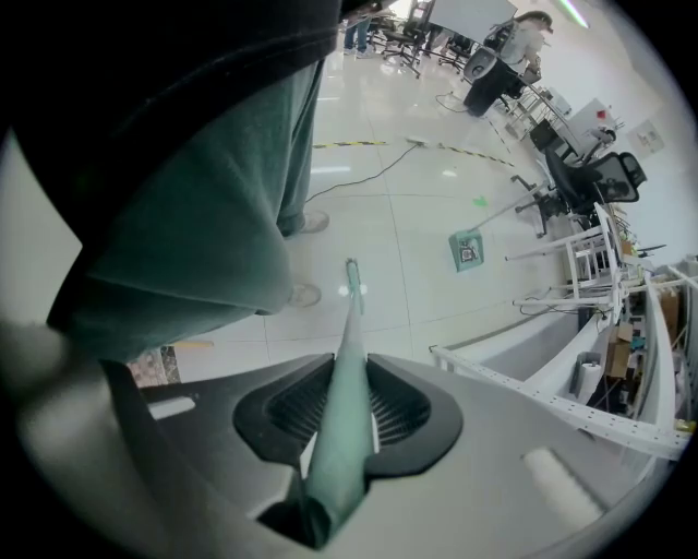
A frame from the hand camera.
Tell me the distance from the viewpoint to the dustpan at column 467, row 249. In centimetres, please.

93.3 centimeters

How far off is the spot at pixel column 424, row 206 from whoever took this picture, in centimetres?

97.8 centimeters

Quick one: depth of the spot at pixel column 368, row 261, in centimetres?

91.2 centimeters

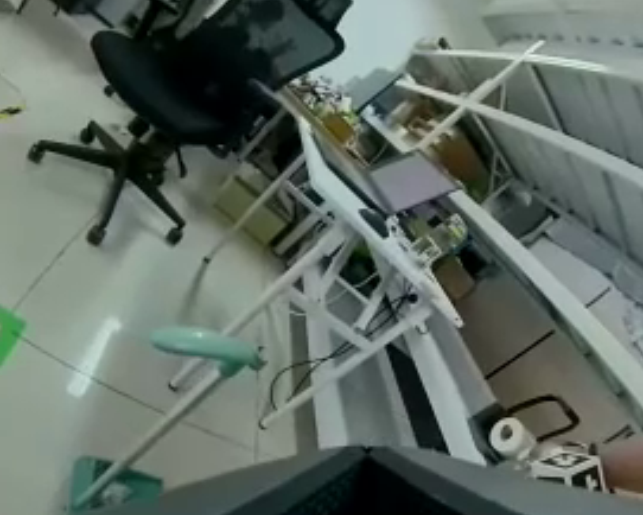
Tell me the distance from the viewpoint to the spot at pixel column 34, row 369. In centimetres, please.

71.6 centimeters

How far off is the spot at pixel column 69, row 148 from whoever took this picture, in centimetres?

115.9 centimeters

Quick one: depth of the spot at pixel column 513, row 335, in centimetres?

251.9 centimeters

